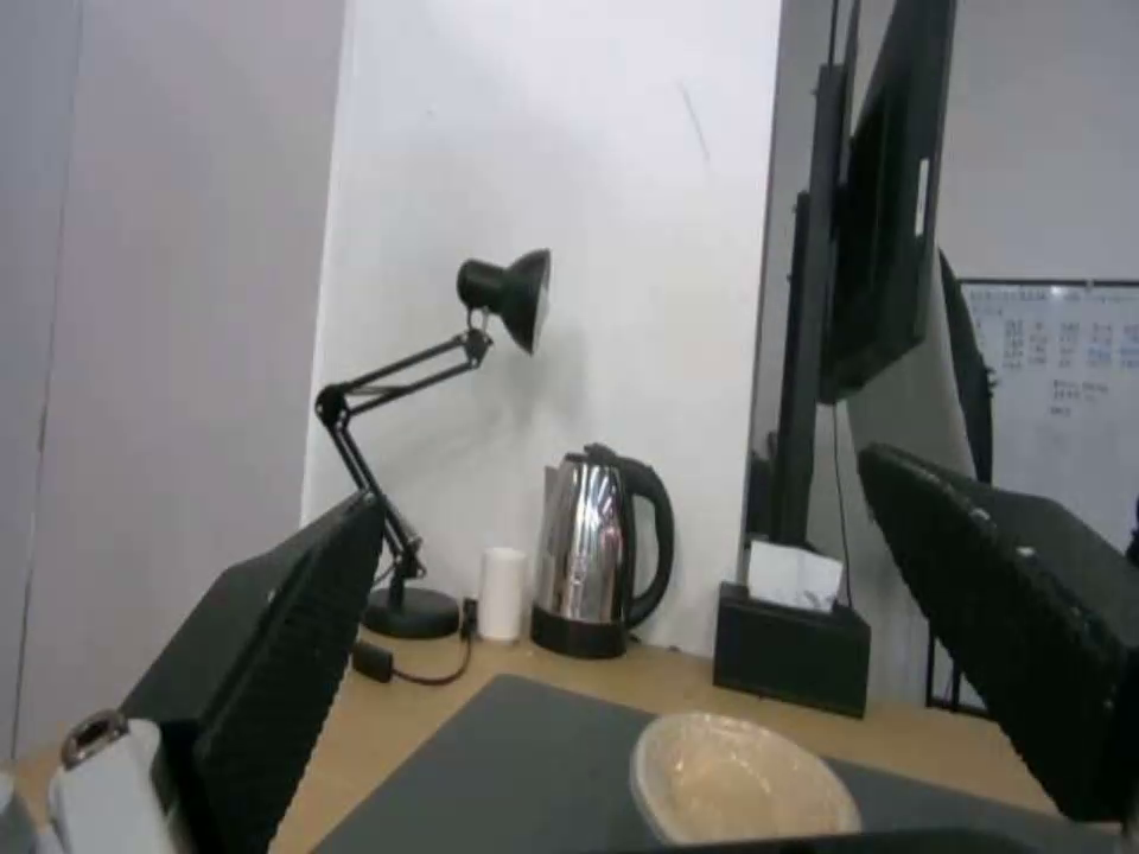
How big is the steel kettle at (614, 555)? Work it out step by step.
Physical size ~ 19.9 cm
Opposite edges: (539, 542), (670, 566)
Size in pixels = sqrt((670 - 539)**2 + (566 - 542)**2) = 133 px
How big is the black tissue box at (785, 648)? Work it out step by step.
Physical size ~ 19.5 cm
Opposite edges: (716, 635), (867, 664)
Size in pixels = sqrt((867 - 716)**2 + (664 - 635)**2) = 154 px
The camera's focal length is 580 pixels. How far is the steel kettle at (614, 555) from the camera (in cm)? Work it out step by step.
Depth = focal length * physical size / size in pixels = 580 * 19.9 / 133 = 86.8 cm
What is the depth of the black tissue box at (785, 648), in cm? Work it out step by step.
Depth = focal length * physical size / size in pixels = 580 * 19.5 / 154 = 73.4 cm
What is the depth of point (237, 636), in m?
0.080
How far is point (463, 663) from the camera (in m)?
0.745
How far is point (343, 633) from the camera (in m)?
0.100
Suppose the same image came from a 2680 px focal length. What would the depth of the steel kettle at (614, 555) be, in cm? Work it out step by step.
Depth = focal length * physical size / size in pixels = 2680 * 19.9 / 133 = 401.0 cm
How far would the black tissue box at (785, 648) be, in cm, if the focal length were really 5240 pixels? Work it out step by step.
Depth = focal length * physical size / size in pixels = 5240 * 19.5 / 154 = 663.5 cm
